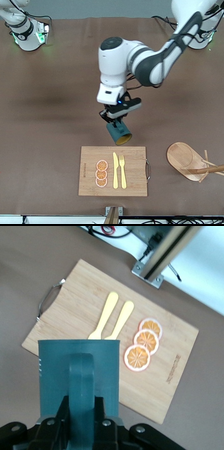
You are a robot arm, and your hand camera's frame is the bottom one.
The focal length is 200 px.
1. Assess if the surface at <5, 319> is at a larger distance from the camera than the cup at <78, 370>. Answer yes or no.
Yes.
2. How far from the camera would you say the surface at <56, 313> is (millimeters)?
407 mm.
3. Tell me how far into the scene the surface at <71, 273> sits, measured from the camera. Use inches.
17 in.
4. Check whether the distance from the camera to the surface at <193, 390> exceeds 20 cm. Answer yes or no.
Yes.
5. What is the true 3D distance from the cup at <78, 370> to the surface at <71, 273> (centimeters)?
35 cm.
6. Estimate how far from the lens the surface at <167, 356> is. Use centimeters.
45 cm.
